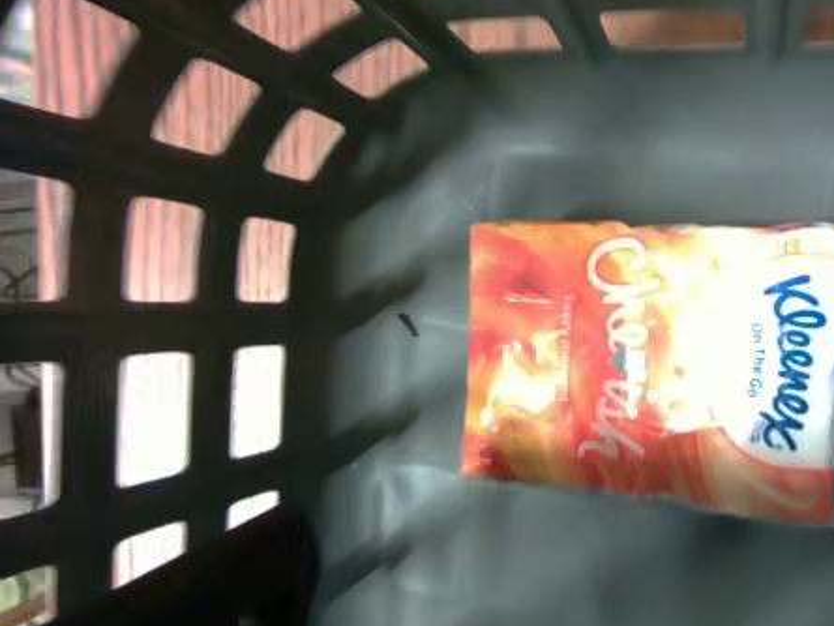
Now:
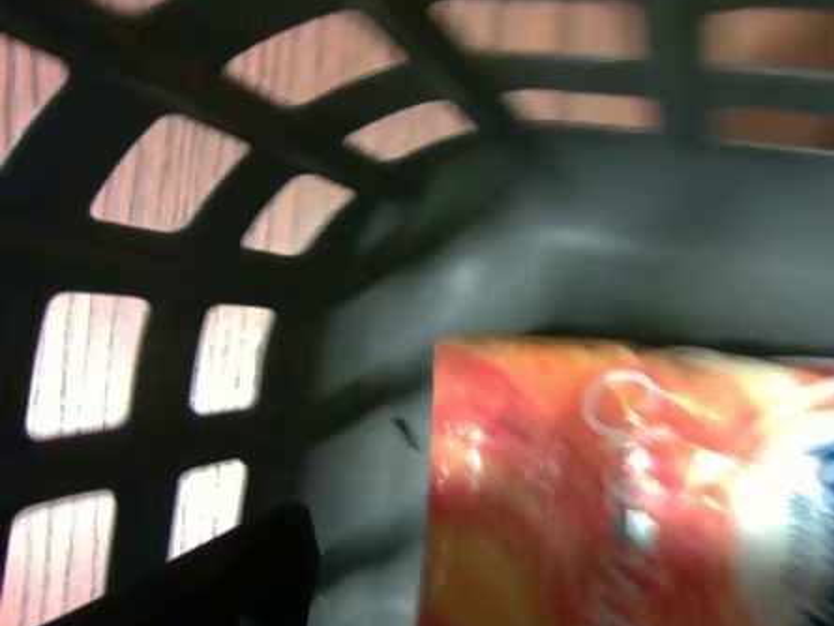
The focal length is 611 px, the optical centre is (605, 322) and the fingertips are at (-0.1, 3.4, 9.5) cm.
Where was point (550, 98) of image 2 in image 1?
[479, 28]
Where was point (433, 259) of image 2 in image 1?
[417, 179]
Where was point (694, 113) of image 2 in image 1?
[584, 26]
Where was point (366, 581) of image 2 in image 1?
[386, 451]
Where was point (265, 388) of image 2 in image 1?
[293, 290]
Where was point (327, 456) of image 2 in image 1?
[346, 348]
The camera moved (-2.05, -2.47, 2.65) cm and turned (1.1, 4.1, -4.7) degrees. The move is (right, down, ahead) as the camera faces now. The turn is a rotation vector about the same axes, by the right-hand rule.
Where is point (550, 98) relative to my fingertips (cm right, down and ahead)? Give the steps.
In image 1: (479, 28)
Lens distortion: small
With the camera's turn undone = (479, 28) rotated by (-1.1, -4.1, 4.7) degrees = (459, 27)
Shift in x = 459 − 550 = -91 px
Pixels from centre = 459 − 605 = -146 px
Depth = (focal length × move right − pixels from centre × move ahead) ÷ shift = (611 × (-2.05) − (-146) × 2.65) ÷ (-91) = (-1252.55 − (-386.9)) ÷ (-91) = -865.65 ÷ (-91) = 9.5 cm
Right of the camera = (x − centre x) × depth ÷ focal length = (550 − 605) × 9.5 ÷ 611 = -0.9 cm
Down from the camera = (y − centre y) × depth ÷ focal length = (98 − 322) × 9.5 ÷ 611 = -3.5 cm
Offset = (right, down, depth) − fingertips = (-0.9, -3.5, 9.5) − (-0.1, 3.4, 9.5) = (-0.8, -6.9, 0.0) cm
Would the fingertips close on that exact spot? no
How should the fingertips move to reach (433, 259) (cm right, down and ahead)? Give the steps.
In image 1: (417, 179)
Lens distortion: small
With the camera's turn undone = (417, 179) rotated by (-1.1, -4.1, 4.7) degrees = (381, 171)
Shift in y = 171 − 259 = -88 px
Pixels from centre = 171 − 322 = -151 px
Depth = (focal length × move down − pixels from centre × move ahead) ÷ shift = (611 × (-2.47) − (-151) × 2.65) ÷ (-88) = (-1509.17 − (-400.15)) ÷ (-88) = -1109.02 ÷ (-88) = 12.6 cm
Right of the camera = (x − centre x) × depth ÷ focal length = (433 − 605) × 12.6 ÷ 611 = -3.5 cm
Down from the camera = (y − centre y) × depth ÷ focal length = (259 − 322) × 12.6 ÷ 611 = -1.3 cm
Offset = (right, down, depth) − fingertips = (-3.5, -1.3, 12.6) − (-0.1, 3.4, 9.5) = (-3.4, -4.7, 3.1) cm
Would the fingertips close on that exact spot? no
